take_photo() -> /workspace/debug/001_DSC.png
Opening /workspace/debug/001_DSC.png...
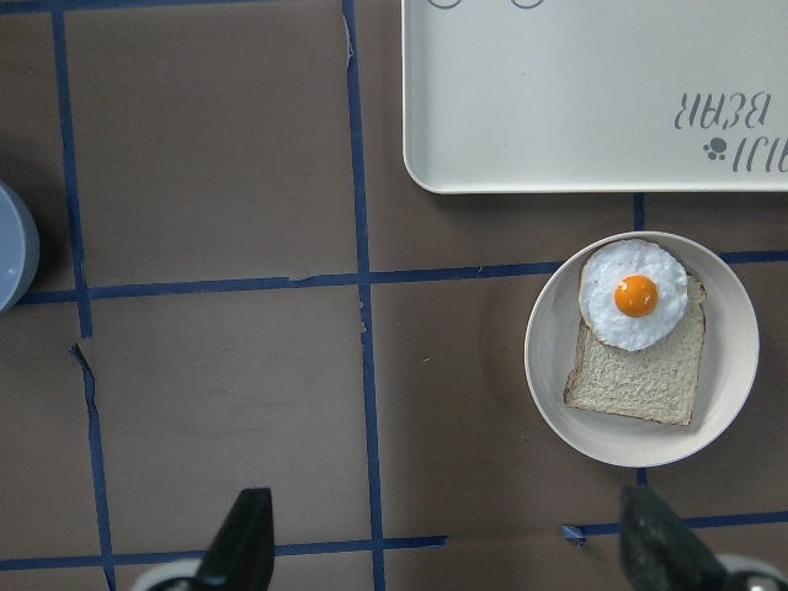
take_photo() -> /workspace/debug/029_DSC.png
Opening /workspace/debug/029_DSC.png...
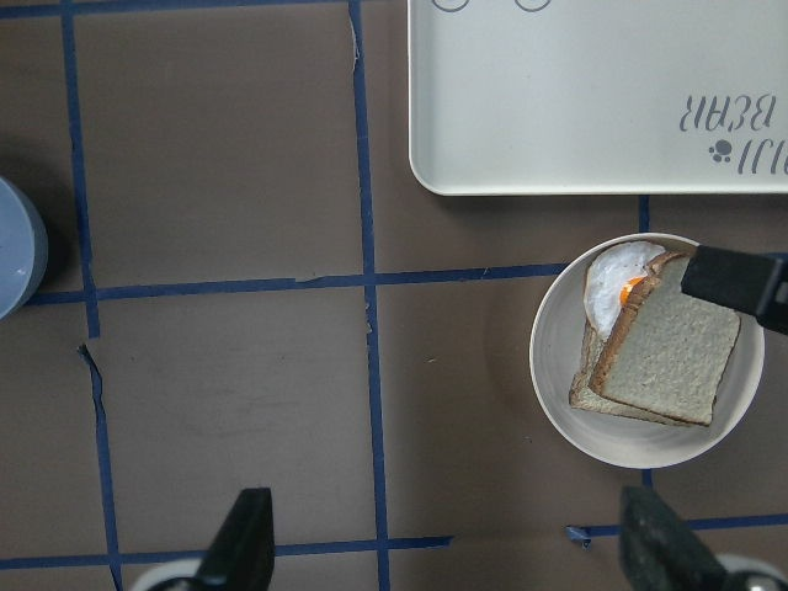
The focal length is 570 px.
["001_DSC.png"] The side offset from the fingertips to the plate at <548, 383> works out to 0.118 m right.
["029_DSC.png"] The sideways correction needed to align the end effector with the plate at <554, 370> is 0.124 m right.
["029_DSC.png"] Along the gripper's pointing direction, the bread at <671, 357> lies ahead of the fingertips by 0.305 m.
